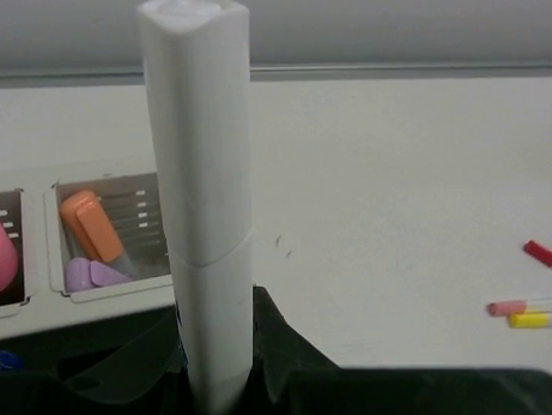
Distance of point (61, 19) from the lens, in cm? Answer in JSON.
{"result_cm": 51.4}
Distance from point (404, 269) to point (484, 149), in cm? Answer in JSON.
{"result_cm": 21.2}
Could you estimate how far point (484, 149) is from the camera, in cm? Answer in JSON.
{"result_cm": 56.5}
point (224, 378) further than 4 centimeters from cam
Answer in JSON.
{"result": true}
